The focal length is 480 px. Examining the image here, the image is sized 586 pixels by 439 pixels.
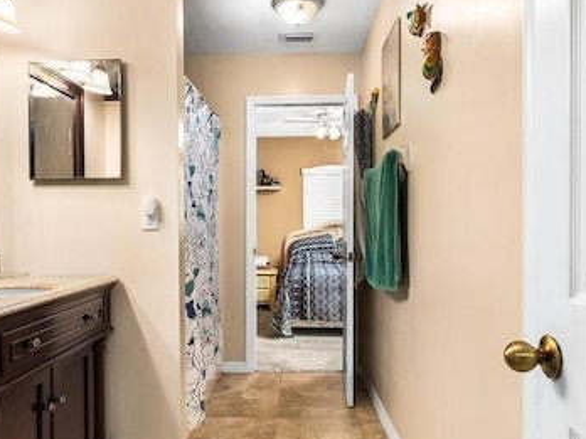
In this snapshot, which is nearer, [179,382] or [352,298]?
[179,382]

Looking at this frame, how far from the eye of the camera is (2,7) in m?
1.85

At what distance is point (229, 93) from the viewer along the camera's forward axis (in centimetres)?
370

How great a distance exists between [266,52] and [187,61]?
0.62 metres

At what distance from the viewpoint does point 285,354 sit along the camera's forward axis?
410 cm

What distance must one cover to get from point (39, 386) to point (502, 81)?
1.65m

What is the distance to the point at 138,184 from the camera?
2.09 meters

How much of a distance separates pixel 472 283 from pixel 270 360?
278 centimetres

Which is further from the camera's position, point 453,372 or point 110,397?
point 110,397

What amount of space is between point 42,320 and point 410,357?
148 centimetres

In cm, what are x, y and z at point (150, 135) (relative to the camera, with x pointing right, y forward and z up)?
(-63, 210, 37)

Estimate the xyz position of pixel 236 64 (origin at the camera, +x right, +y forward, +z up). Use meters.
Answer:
(-0.44, 3.69, 1.18)

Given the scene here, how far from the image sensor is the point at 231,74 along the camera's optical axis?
12.1ft

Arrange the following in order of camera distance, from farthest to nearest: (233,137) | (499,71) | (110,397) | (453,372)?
1. (233,137)
2. (110,397)
3. (453,372)
4. (499,71)

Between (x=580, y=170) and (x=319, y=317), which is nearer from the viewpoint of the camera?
(x=580, y=170)

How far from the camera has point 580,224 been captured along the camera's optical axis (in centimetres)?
65

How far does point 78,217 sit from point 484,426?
176cm

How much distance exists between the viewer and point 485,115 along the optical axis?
1.31m

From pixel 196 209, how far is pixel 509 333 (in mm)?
1997

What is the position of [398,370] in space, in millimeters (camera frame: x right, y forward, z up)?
(506, 2348, -742)

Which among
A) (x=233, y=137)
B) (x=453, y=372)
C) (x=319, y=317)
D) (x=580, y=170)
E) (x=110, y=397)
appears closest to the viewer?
(x=580, y=170)

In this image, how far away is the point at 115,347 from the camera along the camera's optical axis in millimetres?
2080

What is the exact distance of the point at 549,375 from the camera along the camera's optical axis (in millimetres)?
697
